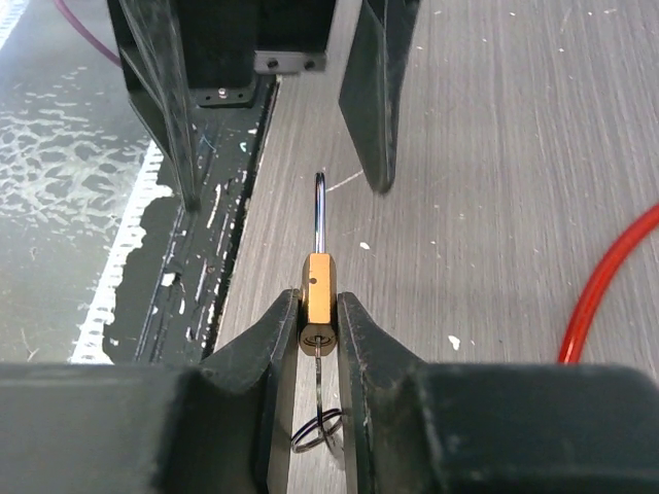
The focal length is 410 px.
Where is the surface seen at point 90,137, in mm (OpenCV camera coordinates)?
(-282, -138, 483)

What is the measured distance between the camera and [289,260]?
35.7 cm

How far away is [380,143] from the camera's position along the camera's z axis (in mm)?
173

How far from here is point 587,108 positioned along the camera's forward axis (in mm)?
355

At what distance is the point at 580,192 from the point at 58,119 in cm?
59.1

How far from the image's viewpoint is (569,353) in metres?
0.269

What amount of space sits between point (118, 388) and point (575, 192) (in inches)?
14.64

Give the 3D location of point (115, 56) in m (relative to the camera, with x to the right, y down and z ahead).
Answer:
(-0.283, -0.266, 0.544)

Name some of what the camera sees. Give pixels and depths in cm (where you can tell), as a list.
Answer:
- small brass padlock (318, 291): 12.8 cm
- wire ring (317, 430)
- key (318, 373)

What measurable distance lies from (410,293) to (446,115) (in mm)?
182

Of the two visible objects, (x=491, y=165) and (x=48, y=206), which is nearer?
(x=491, y=165)

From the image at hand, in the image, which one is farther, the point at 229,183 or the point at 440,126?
the point at 229,183

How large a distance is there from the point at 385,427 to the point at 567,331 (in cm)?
28.0

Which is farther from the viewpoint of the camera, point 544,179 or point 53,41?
point 53,41

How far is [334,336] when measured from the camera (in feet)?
0.411

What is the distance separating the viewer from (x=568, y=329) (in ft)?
0.910

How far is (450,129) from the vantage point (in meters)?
0.378

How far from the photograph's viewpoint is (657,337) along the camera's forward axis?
0.271 meters
